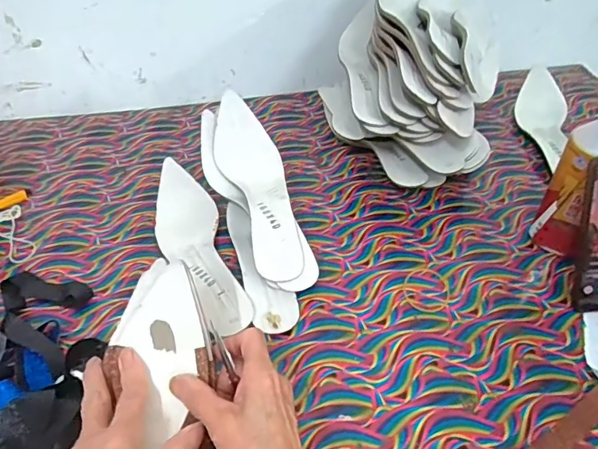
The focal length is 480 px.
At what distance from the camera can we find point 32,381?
0.463 meters

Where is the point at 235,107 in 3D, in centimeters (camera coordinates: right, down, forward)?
(-8.1, -14.8, 61.3)

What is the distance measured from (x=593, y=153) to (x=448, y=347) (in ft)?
0.810

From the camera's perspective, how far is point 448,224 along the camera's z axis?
2.044 feet

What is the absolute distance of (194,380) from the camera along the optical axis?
0.371m

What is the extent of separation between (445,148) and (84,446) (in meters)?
0.498

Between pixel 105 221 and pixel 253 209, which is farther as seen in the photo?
pixel 105 221

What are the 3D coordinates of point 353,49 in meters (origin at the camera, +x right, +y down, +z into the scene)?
(0.076, -0.244, 0.675)

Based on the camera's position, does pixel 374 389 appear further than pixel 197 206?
No

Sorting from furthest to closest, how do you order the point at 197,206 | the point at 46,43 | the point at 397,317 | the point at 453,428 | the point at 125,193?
the point at 46,43 > the point at 125,193 > the point at 197,206 > the point at 397,317 > the point at 453,428

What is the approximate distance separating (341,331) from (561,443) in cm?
21.9

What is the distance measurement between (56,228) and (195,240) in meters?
0.195

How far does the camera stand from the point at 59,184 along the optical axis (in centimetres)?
69.7

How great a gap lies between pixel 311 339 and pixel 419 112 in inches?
11.66

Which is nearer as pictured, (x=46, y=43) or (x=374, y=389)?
(x=374, y=389)

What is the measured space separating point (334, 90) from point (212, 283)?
385 mm

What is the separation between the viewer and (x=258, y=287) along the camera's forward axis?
0.523 m

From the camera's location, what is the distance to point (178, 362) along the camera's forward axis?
1.282 ft

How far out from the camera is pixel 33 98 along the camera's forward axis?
0.815 metres

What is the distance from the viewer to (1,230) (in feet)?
2.060

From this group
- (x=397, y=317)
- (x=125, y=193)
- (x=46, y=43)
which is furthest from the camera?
(x=46, y=43)

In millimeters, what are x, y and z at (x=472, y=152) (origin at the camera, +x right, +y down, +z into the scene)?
(218, -90, 609)

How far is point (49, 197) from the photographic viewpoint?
0.675 meters
